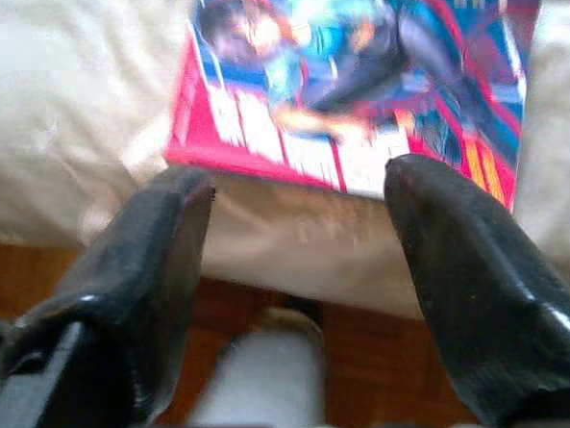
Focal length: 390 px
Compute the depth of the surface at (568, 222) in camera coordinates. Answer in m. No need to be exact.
0.23 m
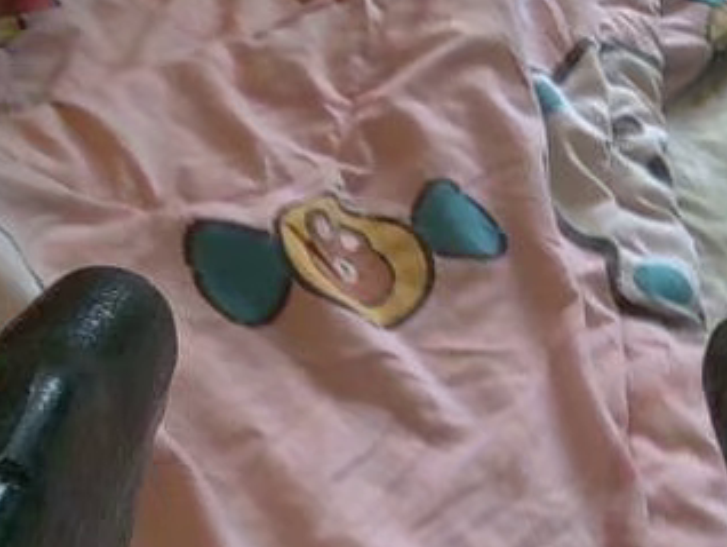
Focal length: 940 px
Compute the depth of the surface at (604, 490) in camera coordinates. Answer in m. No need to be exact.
0.35 m
